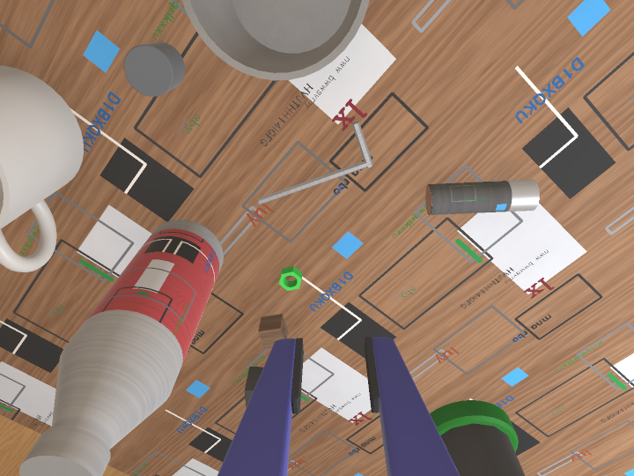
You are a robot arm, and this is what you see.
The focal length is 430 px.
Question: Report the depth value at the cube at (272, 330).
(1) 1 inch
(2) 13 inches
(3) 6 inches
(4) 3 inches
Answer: (2) 13 inches

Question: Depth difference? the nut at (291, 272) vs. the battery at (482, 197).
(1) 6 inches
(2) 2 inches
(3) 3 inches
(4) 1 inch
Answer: (2) 2 inches

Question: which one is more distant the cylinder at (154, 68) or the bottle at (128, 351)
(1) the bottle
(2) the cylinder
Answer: (2) the cylinder

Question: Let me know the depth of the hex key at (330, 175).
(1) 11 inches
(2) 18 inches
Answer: (1) 11 inches

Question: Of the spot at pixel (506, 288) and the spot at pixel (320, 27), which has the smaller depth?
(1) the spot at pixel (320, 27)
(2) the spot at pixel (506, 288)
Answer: (1) the spot at pixel (320, 27)

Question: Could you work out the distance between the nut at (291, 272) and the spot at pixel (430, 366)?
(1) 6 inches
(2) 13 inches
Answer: (1) 6 inches

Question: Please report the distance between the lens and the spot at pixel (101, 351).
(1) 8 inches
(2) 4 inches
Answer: (1) 8 inches

